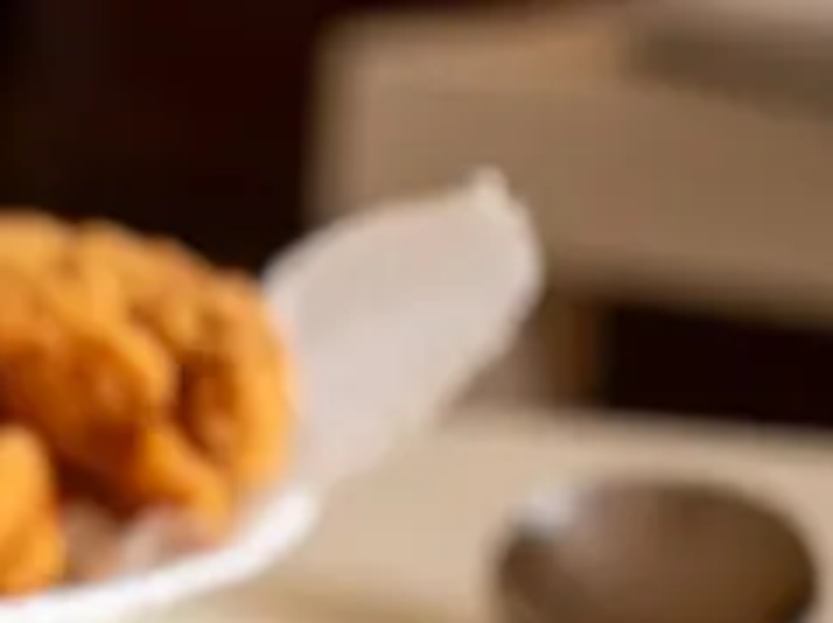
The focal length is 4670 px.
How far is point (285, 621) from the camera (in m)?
0.611
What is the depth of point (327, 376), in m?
0.634
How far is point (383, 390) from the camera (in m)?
0.629
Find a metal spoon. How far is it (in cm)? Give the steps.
Position in the image: (656, 596)
Edges: (498, 589), (813, 603)
Size in the image = sqrt((813 - 498)^2 + (603 - 589)^2) = 315 px
True size ≈ 4.0 cm
Depth = focal length * true size / size in the image = 4670 * 4.0 / 315 = 59.3 cm
